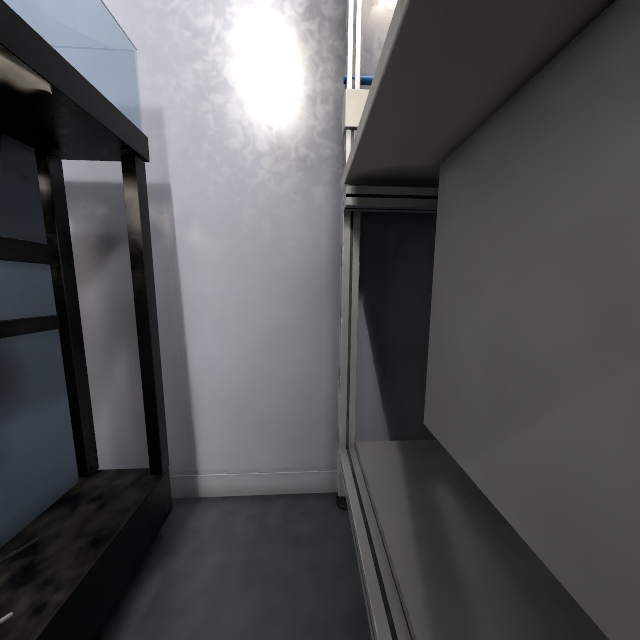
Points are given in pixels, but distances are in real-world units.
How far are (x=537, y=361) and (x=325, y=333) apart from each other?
444mm

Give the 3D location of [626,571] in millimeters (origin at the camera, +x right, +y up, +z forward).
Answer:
(238, -195, 189)

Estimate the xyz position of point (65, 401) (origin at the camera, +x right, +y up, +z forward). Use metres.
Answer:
(-0.541, -0.173, 0.519)

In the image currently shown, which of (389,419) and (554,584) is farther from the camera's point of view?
(389,419)

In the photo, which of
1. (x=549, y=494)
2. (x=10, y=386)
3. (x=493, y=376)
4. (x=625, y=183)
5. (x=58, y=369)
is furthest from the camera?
(x=58, y=369)

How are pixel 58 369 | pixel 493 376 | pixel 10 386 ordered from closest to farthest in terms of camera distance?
pixel 493 376
pixel 10 386
pixel 58 369

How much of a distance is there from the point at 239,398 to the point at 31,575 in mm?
404

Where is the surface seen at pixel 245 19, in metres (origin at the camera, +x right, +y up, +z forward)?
(-0.167, 0.674, 0.547)

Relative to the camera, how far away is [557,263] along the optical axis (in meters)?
0.241

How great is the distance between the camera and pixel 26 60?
0.937 feet

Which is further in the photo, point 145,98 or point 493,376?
point 145,98

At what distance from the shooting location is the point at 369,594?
0.327 metres

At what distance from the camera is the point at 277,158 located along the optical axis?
587 millimetres

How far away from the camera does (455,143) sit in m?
0.391

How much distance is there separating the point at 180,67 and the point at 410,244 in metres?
0.671

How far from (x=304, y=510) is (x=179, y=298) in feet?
2.113

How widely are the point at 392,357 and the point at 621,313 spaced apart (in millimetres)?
488

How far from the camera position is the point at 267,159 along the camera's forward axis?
1.923ft

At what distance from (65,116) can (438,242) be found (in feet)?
2.102

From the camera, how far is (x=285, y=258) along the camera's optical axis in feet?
2.028

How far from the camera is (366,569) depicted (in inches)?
14.00

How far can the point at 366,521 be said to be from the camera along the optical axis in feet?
1.425

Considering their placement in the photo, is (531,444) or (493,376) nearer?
(531,444)
